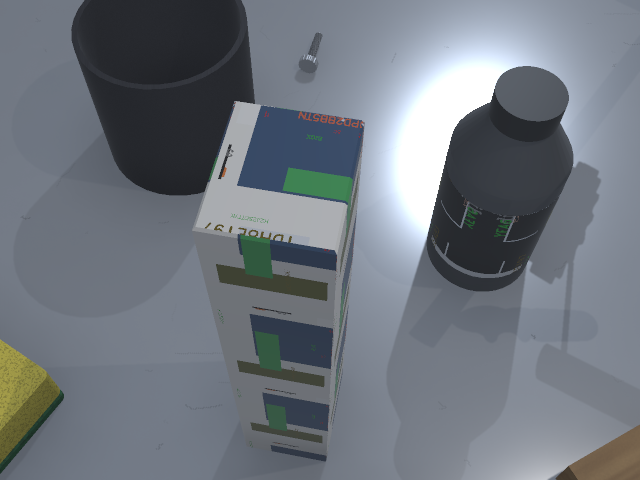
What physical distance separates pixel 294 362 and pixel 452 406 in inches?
5.44

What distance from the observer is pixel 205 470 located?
0.354 m

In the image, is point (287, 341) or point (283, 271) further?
point (287, 341)

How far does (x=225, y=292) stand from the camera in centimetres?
22.4

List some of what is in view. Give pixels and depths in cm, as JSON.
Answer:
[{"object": "box", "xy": [282, 268], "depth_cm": 20.5}]

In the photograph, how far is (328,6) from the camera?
1.689 ft

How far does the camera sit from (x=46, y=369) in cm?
37.9

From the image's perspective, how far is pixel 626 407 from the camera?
0.371m

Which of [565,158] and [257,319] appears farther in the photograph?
[565,158]

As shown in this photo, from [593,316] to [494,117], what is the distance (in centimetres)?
13.8

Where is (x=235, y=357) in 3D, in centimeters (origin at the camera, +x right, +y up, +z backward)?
(-2.9, -4.1, -26.6)

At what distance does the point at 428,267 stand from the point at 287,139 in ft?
0.703

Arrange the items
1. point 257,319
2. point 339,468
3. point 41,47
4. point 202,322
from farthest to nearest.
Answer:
point 41,47, point 202,322, point 339,468, point 257,319

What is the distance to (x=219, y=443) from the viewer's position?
14.18 inches

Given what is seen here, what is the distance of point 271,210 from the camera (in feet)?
0.654

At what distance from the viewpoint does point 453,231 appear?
371 mm

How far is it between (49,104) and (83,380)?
18.4cm

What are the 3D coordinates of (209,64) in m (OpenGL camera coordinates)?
(-0.066, 0.105, -0.458)
